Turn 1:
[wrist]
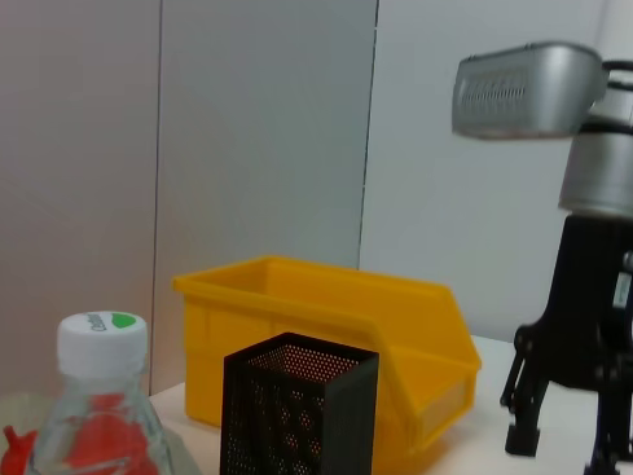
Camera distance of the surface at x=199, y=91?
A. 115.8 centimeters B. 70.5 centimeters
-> B.
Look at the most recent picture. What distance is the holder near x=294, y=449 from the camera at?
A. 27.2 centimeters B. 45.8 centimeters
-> B.
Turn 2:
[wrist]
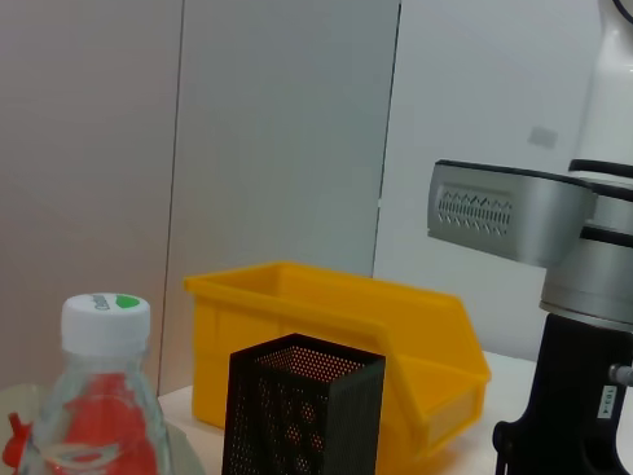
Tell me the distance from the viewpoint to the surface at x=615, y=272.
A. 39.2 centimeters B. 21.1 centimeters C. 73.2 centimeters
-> A.
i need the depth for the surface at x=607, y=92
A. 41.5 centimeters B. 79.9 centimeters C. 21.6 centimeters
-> A.
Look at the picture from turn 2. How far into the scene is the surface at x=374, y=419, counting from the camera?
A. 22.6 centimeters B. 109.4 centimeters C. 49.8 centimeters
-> C.
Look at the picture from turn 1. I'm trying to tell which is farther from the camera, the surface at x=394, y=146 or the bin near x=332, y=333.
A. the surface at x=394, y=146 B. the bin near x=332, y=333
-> A.
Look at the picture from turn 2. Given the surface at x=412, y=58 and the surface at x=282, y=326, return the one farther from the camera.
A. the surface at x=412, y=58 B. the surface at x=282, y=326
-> A.
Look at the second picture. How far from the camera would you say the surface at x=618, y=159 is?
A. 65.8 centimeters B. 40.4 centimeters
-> B.
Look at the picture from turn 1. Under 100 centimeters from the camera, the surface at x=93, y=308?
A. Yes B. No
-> A.
